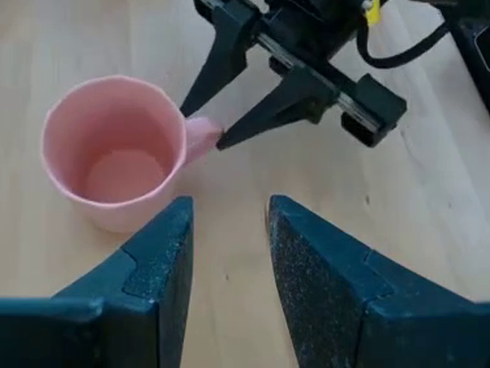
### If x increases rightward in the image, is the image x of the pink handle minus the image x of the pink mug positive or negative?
positive

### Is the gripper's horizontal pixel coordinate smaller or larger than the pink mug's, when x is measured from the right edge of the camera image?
smaller

